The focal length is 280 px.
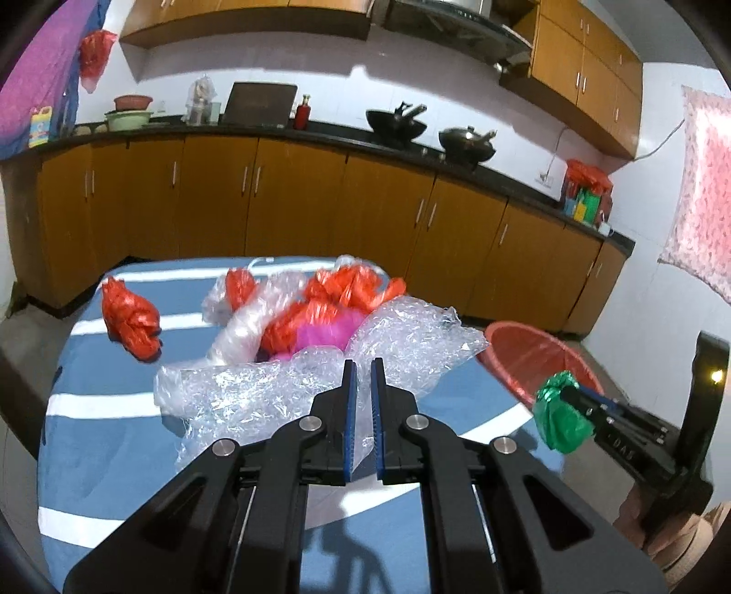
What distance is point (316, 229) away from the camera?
118.6cm

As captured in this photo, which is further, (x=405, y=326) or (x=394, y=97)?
(x=394, y=97)

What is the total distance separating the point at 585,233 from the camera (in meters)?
1.218

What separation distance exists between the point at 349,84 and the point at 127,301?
1.665 meters

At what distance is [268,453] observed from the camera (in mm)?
61

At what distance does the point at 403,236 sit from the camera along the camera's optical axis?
1.221 metres

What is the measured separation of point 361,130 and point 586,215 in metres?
1.646

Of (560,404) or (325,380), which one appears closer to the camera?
(325,380)

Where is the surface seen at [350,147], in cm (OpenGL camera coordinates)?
(-6.0, 60.1, -102.3)

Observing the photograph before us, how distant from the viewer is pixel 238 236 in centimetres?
117.5

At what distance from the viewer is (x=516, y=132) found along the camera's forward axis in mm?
1451

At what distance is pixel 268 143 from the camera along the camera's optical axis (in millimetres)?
986

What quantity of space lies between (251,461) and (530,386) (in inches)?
25.56

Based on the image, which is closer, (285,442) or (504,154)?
(285,442)

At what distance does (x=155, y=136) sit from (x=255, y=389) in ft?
4.761

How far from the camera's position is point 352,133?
4.762ft

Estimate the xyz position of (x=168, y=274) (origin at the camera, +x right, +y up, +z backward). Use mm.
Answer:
(-332, 39, -390)
